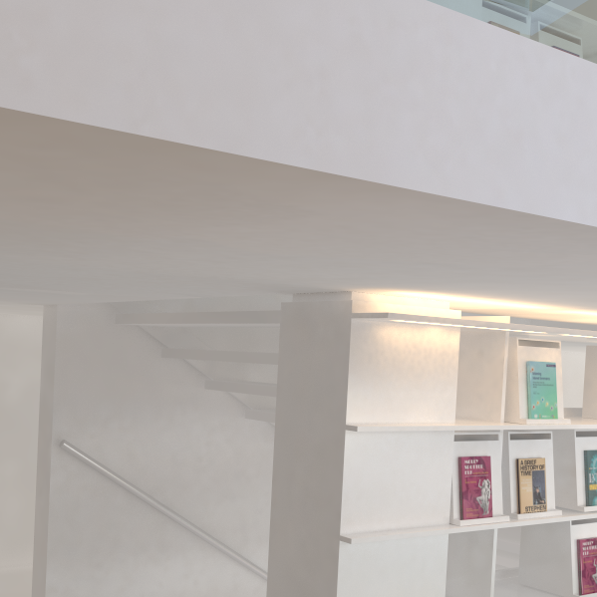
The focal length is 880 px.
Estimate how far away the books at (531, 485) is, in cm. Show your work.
Opposite edges: (531, 457), (534, 513)
Actual span ≈ 19.5 cm
Apparent span = √((534 - 531)² + (513 - 457)²) = 56 px
Depth = focal length · actual span / apparent span = 880 · 19.5 / 56 = 306.4 cm
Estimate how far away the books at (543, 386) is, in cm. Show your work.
Opposite edges: (540, 361), (542, 419)
Actual span ≈ 20.2 cm
Apparent span = √((542 - 540)² + (419 - 361)²) = 58 px
Depth = focal length · actual span / apparent span = 880 · 20.2 / 58 = 306.5 cm
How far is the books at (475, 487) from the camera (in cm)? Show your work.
Opposite edges: (474, 456), (477, 518)
Actual span ≈ 20.8 cm
Apparent span = √((477 - 474)² + (518 - 456)²) = 62 px
Depth = focal length · actual span / apparent span = 880 · 20.8 / 62 = 295.2 cm
